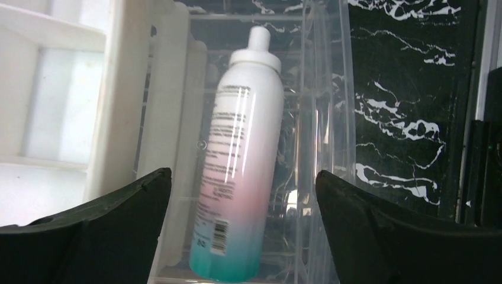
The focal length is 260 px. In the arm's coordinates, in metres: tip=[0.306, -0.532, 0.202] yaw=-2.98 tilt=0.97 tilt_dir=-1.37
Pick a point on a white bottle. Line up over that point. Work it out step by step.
White bottle: at (240, 112)
Going straight down, the gripper lands at: (242, 174)
Offset right in the image: about 0.000 m
Offset up in the image: about 0.036 m
Image right, in the arm's axes = (cos(yaw), sin(yaw)) = (cos(-2.98), sin(-2.98)) = (-0.987, -0.161)
Image up, in the arm's axes = (-sin(yaw), cos(yaw)) = (0.161, -0.987)
Move = offset right * image right + offset up * image up = 0.000 * (-0.987, -0.161) + 0.036 * (0.161, -0.987) = (0.006, -0.036) m
Target = tip + move = (0.306, -0.532) + (0.006, -0.036) = (0.312, -0.568) m
Length of the move = sqrt(0.006^2 + (-0.036)^2) = 0.036 m
Lined up before the move (within 0.02 m)? 0.036 >= 0.02, so no
